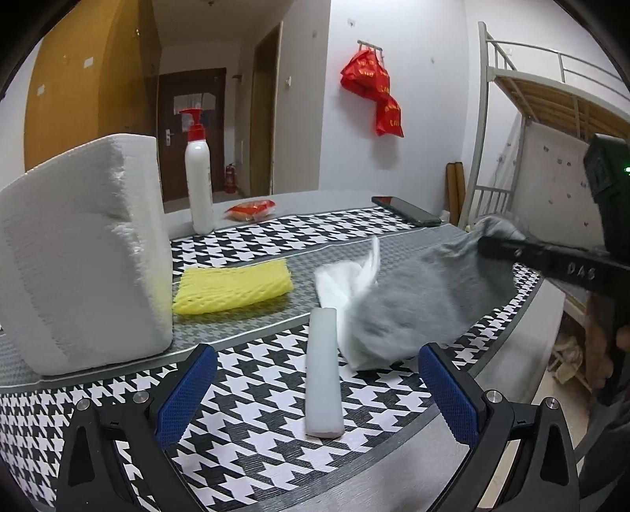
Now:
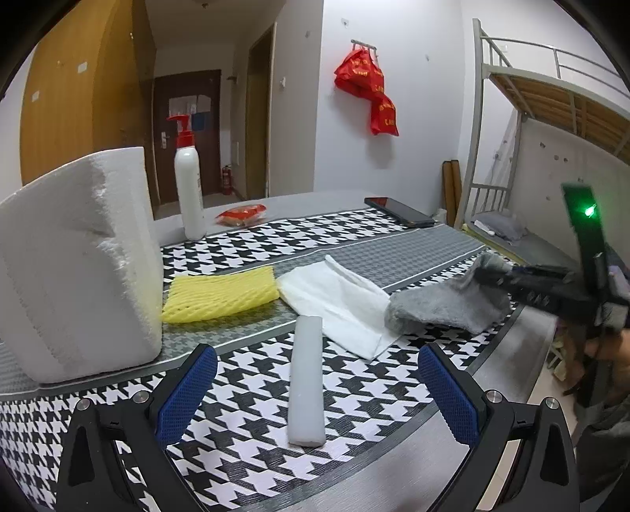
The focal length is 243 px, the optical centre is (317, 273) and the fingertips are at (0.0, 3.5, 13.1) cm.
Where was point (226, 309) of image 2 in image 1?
[240, 300]
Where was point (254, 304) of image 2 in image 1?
[268, 296]
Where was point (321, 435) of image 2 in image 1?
[339, 426]
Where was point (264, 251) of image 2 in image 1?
[274, 245]
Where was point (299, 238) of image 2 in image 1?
[309, 234]
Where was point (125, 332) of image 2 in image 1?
[136, 321]
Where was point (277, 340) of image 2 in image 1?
[291, 332]
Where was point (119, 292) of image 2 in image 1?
[132, 279]
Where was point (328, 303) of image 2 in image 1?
[342, 296]
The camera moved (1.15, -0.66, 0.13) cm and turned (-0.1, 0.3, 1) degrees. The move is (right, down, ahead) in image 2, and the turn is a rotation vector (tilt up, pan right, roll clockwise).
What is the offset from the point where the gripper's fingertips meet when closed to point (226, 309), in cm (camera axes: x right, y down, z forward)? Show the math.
In image 1: (240, 300)
Lens distortion: too large to triangulate
Depth by eye ≈ 19.1 cm
Right of the camera ≈ -7.5 cm
Down from the camera ≈ 2.9 cm
Offset = (right, down, depth) − fingertips = (-7.5, 2.9, 19.1) − (0.0, 3.5, 13.1) = (-7.5, -0.6, 6.0) cm
Would closing now pinch that exact spot? no
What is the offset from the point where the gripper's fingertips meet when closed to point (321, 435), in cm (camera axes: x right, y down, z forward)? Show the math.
In image 1: (339, 426)
Lens distortion: too large to triangulate
Depth by eye ≈ 11.6 cm
Right of the camera ≈ 0.2 cm
Down from the camera ≈ 9.2 cm
Offset = (right, down, depth) − fingertips = (0.2, 9.2, 11.6) − (0.0, 3.5, 13.1) = (0.2, 5.7, -1.5) cm
Would closing now pinch that exact spot? no
